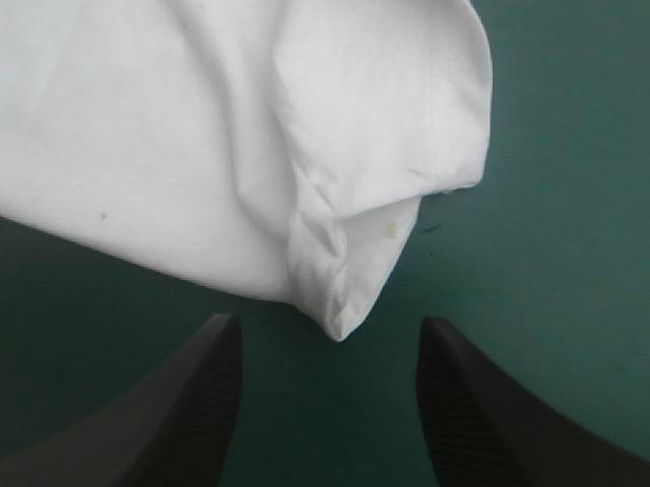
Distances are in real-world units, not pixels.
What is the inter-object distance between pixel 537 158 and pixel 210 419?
148 millimetres

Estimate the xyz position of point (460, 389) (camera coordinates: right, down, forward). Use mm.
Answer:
(25, 31, 91)

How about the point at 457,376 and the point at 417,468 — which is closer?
the point at 457,376

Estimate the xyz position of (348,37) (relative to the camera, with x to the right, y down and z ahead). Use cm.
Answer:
(0.9, -6.9, 19.0)

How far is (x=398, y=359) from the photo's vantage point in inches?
7.45

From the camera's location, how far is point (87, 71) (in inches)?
7.60

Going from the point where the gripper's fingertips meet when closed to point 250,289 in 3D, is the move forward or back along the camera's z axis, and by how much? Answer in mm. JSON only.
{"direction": "forward", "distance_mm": 67}

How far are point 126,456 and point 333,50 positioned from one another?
159 millimetres

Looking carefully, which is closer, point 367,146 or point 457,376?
point 457,376

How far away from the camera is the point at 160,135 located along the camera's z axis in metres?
0.193

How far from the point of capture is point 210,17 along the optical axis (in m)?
0.192

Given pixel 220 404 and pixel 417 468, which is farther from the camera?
pixel 417 468

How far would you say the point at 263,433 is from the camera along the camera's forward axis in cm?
19.2

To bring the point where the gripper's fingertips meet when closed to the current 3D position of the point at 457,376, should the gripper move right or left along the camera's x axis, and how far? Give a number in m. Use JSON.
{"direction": "right", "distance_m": 0.023}

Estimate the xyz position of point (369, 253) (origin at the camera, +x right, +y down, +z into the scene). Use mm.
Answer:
(17, 12, 186)

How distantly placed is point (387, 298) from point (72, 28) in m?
0.158

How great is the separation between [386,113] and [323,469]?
137 mm

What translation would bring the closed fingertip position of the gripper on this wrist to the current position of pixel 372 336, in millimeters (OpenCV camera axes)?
(17, 12, 68)

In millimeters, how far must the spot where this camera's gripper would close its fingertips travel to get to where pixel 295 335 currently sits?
71

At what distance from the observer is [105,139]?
193 mm

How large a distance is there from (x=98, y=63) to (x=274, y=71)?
6.8 centimetres

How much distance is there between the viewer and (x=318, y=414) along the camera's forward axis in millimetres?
192

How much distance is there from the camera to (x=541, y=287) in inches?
7.33

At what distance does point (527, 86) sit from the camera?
0.186m
